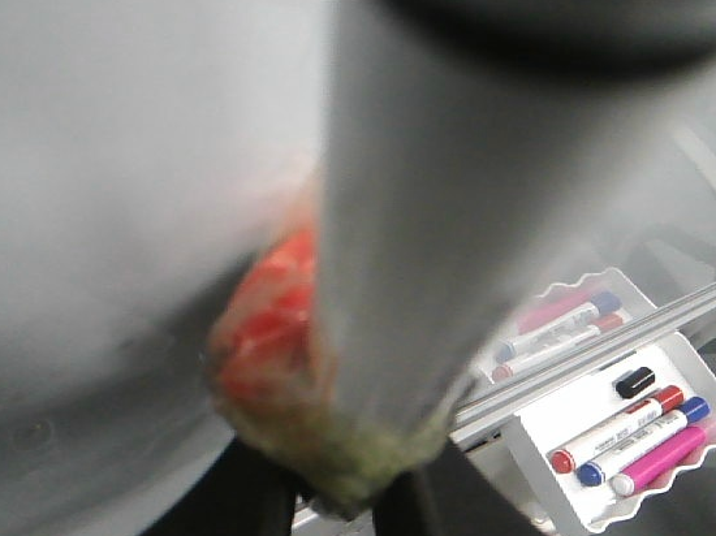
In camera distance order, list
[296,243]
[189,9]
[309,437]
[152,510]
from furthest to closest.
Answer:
[152,510], [296,243], [309,437], [189,9]

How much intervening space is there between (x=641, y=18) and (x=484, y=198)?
0.05 metres

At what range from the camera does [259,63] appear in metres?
0.09

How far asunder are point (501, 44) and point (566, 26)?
0.02m

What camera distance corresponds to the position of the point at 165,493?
0.16m

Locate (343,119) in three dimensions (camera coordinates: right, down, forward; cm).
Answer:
(-0.3, -3.0, 12.9)

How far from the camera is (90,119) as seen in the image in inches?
3.15

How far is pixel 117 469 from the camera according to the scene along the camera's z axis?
16.5cm

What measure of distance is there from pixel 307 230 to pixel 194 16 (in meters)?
0.05

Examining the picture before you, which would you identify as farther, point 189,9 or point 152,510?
point 152,510

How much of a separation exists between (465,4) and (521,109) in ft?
0.08

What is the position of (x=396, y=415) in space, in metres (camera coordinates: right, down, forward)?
(0.006, 0.022, 0.096)

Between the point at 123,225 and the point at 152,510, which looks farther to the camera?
the point at 152,510

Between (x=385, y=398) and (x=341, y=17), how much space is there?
0.246 feet

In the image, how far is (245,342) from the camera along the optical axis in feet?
0.38

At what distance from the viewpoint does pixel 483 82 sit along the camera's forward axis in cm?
12.8

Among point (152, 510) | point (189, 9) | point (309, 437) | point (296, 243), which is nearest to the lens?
point (189, 9)

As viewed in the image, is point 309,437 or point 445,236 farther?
point 445,236

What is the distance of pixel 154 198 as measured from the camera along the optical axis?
0.10 m

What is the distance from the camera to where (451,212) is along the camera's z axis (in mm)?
134

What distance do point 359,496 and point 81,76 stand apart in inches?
2.69

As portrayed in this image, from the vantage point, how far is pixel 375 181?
131mm

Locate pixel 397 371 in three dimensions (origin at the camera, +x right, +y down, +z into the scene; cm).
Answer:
(0.7, 1.8, 11.2)
